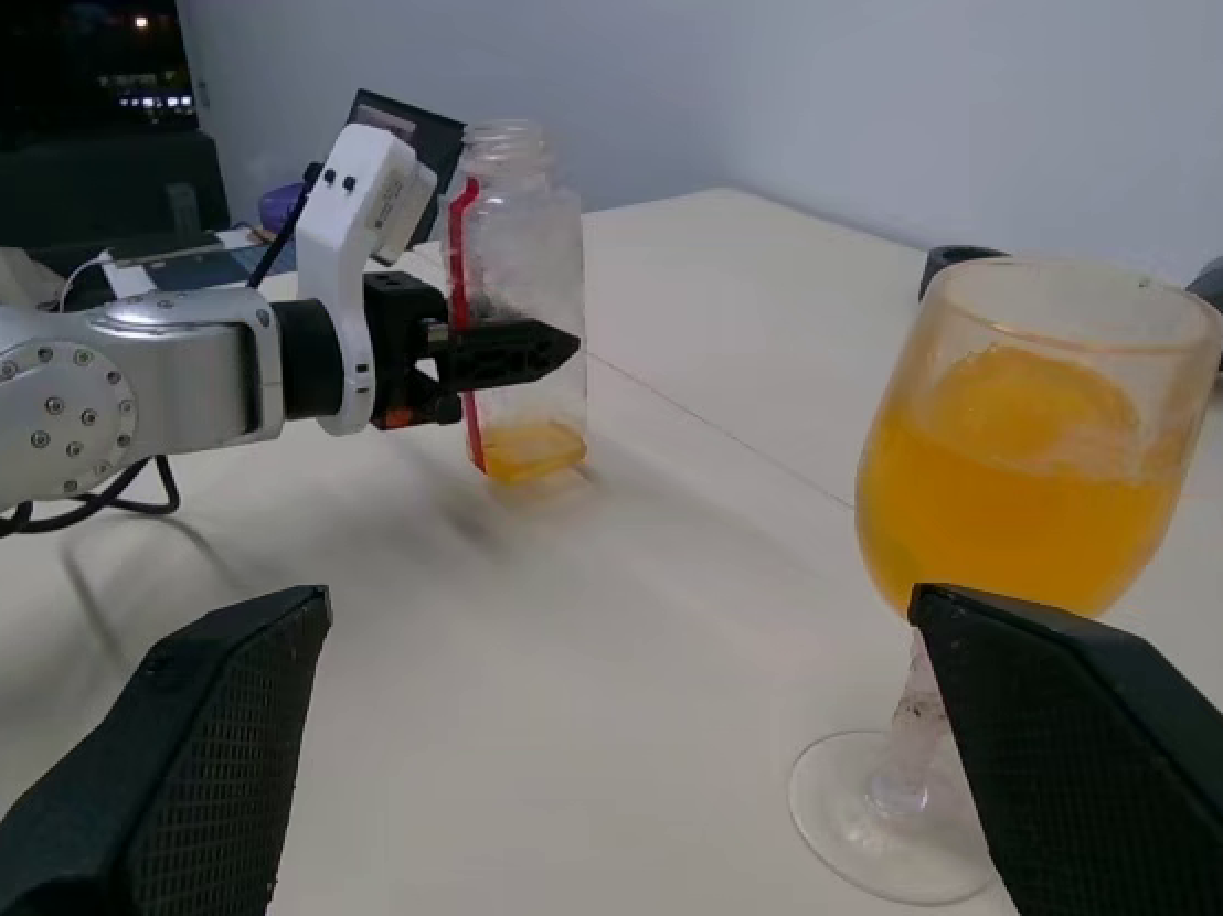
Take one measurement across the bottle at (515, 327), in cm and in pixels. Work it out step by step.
Actual size ≈ 16.2 cm
Edge pixels: (509, 120), (521, 479)
Size in pixels = √((521 - 509)² + (479 - 120)²) = 359 px
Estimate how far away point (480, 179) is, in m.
0.331
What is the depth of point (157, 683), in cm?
7.2
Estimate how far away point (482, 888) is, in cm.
24.9
